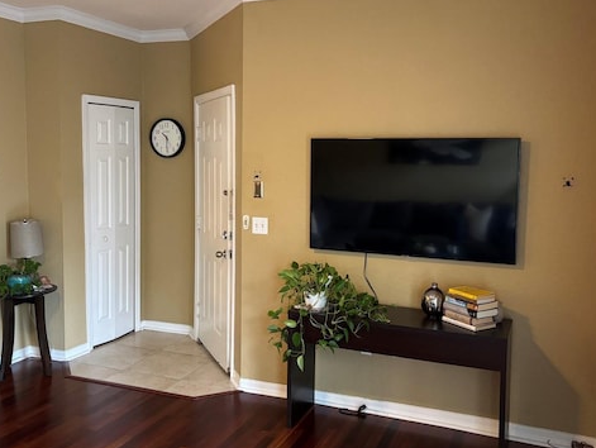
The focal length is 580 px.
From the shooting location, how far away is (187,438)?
328 centimetres

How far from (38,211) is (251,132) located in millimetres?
1852

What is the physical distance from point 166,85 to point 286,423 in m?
2.93

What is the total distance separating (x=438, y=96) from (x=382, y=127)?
35 cm

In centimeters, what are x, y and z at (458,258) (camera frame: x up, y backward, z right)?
(-19, -323, 88)

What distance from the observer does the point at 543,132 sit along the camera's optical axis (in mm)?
3093

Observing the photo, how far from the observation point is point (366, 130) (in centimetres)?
344

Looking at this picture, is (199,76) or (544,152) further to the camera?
(199,76)

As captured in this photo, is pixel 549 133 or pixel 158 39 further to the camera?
pixel 158 39

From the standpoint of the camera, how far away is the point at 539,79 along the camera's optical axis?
3.08m

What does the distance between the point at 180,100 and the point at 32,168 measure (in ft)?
4.23

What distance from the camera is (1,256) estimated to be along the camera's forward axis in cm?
424

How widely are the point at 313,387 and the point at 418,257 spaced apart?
1.08 m

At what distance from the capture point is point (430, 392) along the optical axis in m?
3.46

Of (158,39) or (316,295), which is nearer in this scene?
(316,295)

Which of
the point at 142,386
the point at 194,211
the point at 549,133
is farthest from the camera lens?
the point at 194,211

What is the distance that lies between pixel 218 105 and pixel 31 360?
239 cm

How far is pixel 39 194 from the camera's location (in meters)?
4.35

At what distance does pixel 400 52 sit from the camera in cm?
333

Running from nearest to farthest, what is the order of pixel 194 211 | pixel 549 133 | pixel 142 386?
1. pixel 549 133
2. pixel 142 386
3. pixel 194 211

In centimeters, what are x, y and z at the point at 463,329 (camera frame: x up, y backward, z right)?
(-54, -306, 85)

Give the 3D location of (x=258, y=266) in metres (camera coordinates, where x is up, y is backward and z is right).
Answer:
(-0.27, -3.78, -0.25)

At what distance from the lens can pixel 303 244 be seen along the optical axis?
365 centimetres
